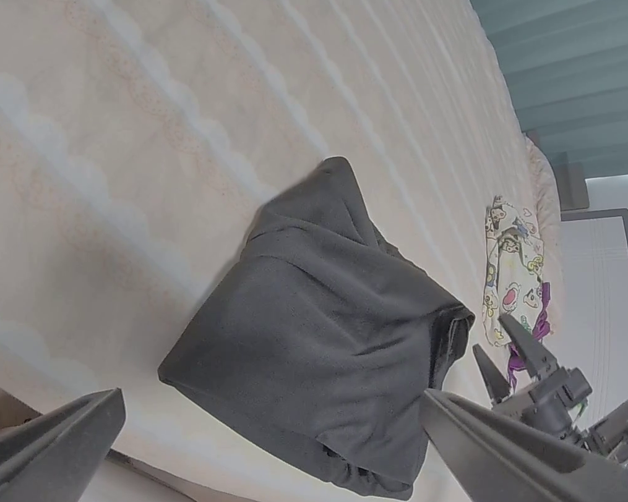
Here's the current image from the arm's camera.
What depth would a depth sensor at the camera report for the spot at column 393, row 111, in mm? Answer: 353 mm
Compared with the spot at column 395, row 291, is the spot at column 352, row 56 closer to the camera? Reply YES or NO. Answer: NO
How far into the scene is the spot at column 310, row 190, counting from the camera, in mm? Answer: 212 mm
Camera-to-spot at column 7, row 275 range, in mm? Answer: 99 mm
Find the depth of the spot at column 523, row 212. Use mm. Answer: 653 mm
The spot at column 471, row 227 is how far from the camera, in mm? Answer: 533 mm
